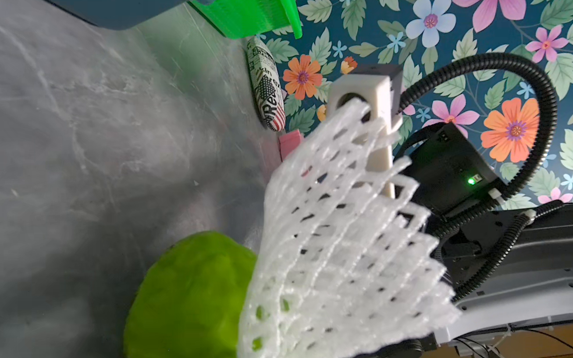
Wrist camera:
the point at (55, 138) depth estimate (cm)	12
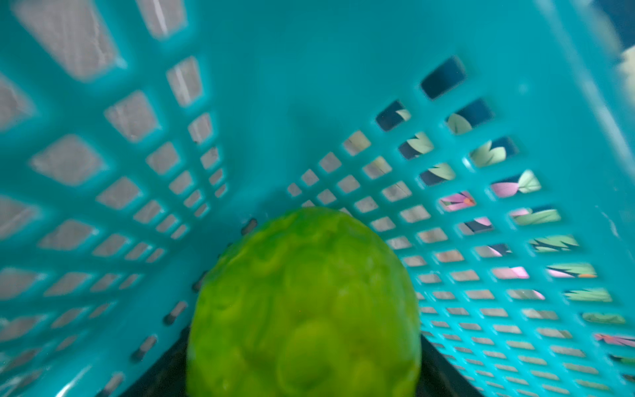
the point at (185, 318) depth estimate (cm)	9
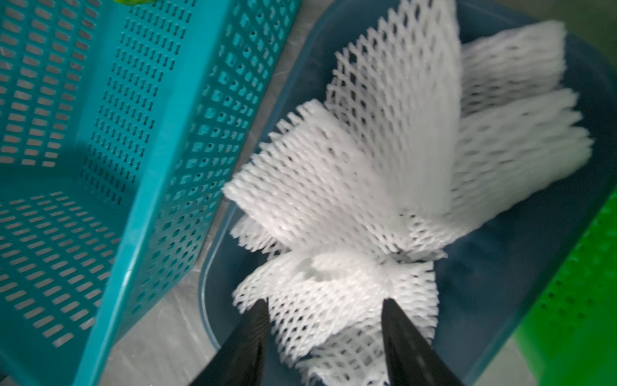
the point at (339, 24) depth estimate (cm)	13
